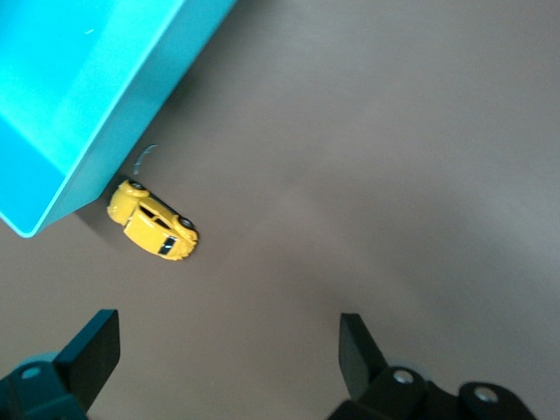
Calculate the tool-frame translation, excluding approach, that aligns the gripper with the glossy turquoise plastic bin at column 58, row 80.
left 20.7 centimeters, up 16.3 centimeters

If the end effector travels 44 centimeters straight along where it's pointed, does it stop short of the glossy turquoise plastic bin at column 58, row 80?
no

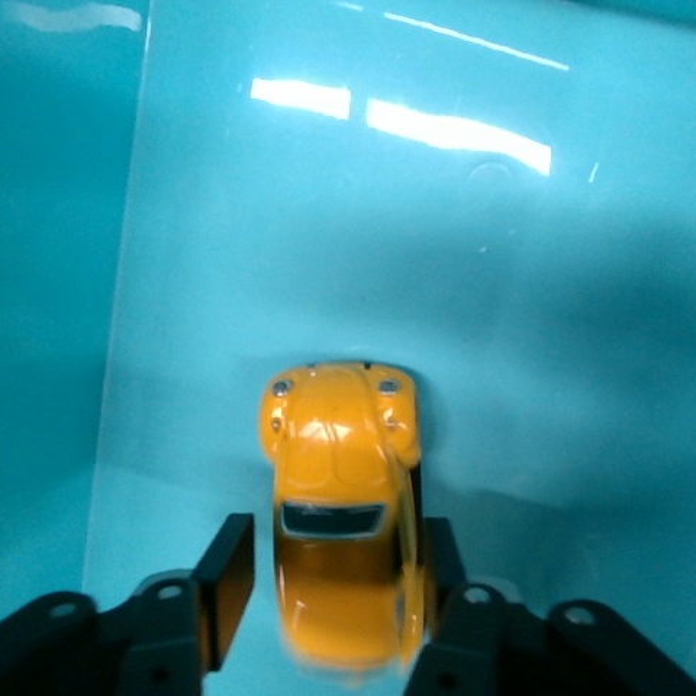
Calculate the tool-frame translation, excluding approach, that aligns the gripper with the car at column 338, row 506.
right 0.1 centimeters, up 2.4 centimeters

